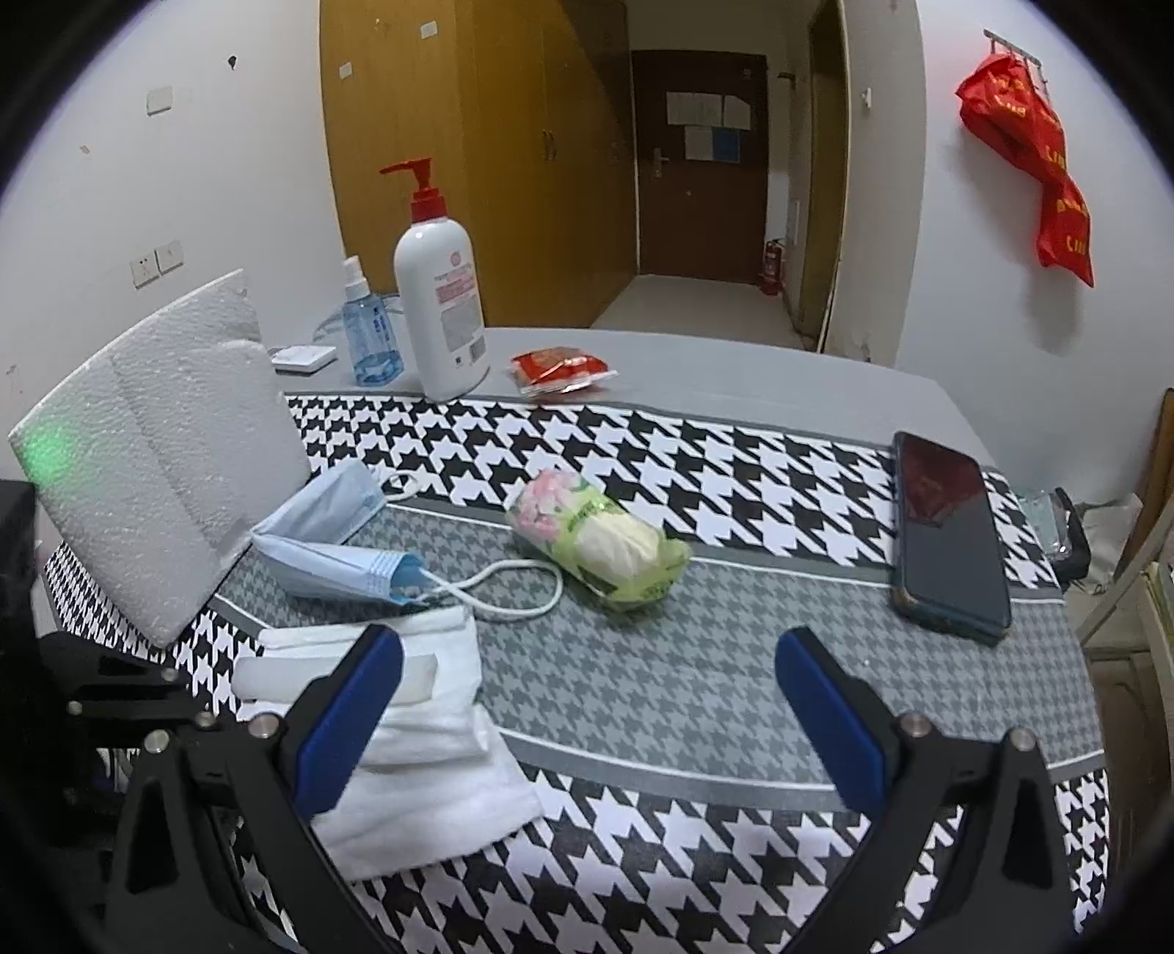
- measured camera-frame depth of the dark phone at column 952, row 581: 17 cm
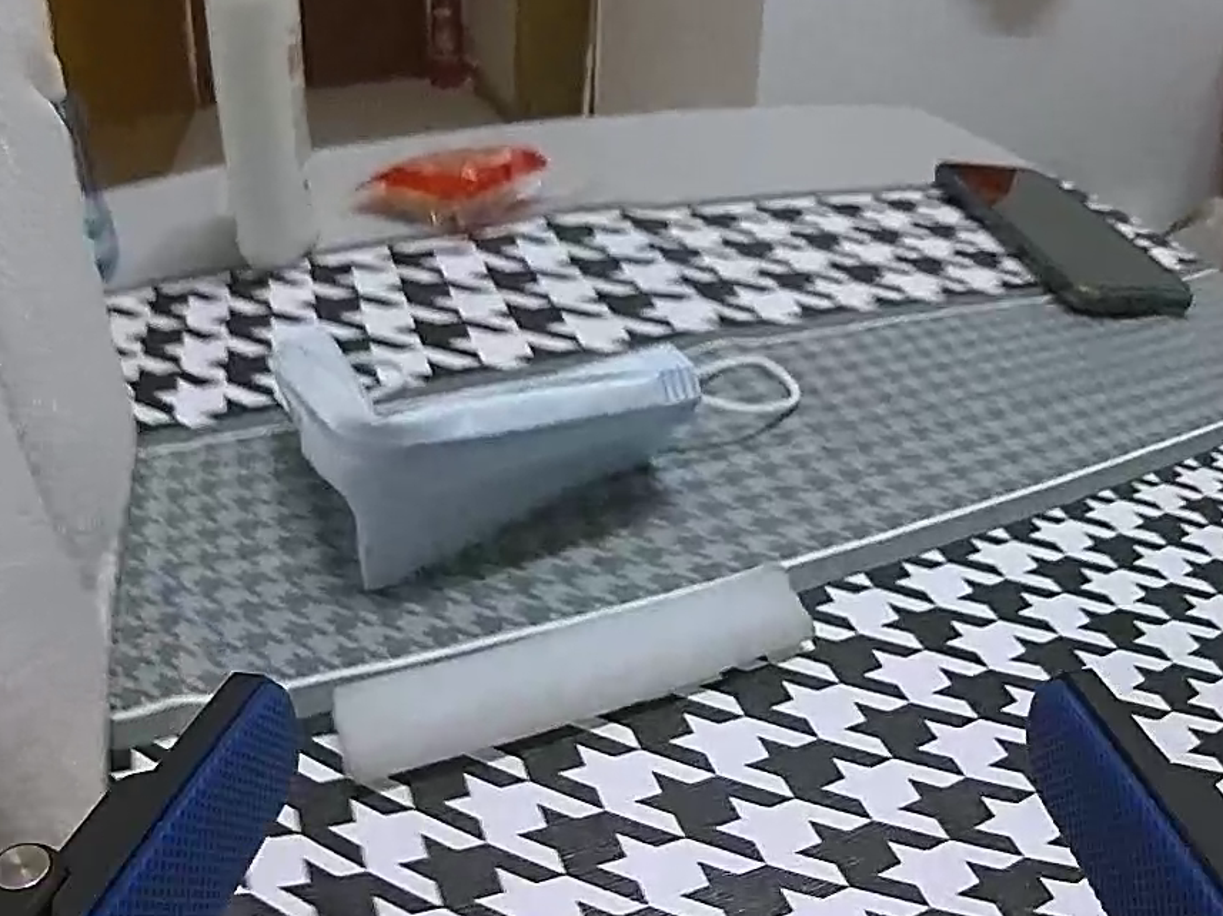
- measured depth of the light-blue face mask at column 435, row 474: 19 cm
